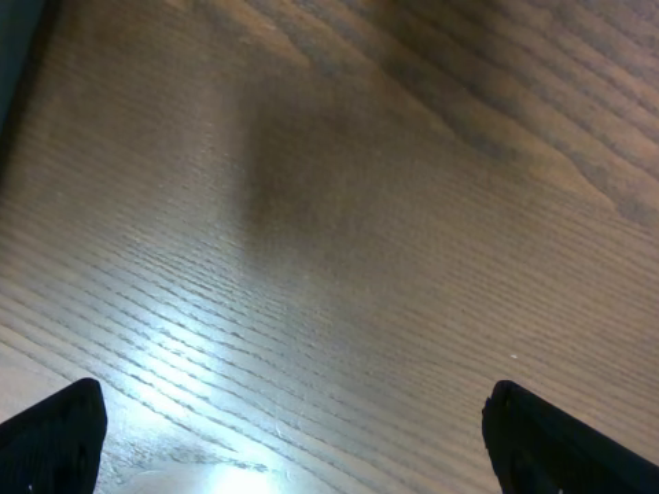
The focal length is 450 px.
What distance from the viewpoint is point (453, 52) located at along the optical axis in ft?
0.682

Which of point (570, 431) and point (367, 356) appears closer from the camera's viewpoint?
point (570, 431)

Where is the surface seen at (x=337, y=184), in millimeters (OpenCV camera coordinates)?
(3, -29, 207)

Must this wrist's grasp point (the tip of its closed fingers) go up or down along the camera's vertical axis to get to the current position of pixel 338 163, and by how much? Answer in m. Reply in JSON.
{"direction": "up", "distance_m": 0.072}

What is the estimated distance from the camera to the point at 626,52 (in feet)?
0.713

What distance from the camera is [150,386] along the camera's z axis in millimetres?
204

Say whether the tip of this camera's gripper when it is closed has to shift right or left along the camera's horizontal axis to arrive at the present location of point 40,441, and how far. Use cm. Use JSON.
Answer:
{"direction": "left", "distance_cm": 4.0}

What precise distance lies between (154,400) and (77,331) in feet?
0.159

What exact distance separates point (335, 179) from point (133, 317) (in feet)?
0.373

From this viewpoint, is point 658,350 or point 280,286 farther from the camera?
point 658,350

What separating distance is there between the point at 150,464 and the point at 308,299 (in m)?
0.111

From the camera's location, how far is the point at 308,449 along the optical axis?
8.50 inches

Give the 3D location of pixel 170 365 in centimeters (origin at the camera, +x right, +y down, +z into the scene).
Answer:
(-7.5, 5.6, 20.5)

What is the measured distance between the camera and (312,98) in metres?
0.202

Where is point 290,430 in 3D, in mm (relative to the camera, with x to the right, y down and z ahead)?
(-19, 89, 214)

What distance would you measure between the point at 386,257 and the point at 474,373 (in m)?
0.072

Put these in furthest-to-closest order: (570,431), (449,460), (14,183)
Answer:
(449,460) → (14,183) → (570,431)

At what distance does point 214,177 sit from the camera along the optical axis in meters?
0.200

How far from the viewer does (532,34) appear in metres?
0.212

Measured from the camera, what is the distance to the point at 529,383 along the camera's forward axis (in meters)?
0.226

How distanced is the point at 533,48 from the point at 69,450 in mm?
234

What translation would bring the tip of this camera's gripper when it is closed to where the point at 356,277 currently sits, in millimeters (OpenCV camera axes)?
(21, -19, 117)

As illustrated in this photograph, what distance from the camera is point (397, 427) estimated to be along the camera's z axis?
0.723 feet

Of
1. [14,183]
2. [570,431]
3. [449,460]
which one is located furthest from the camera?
[449,460]

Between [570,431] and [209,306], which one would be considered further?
[209,306]

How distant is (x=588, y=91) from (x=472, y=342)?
129 mm

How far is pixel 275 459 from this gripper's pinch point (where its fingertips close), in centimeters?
13.9
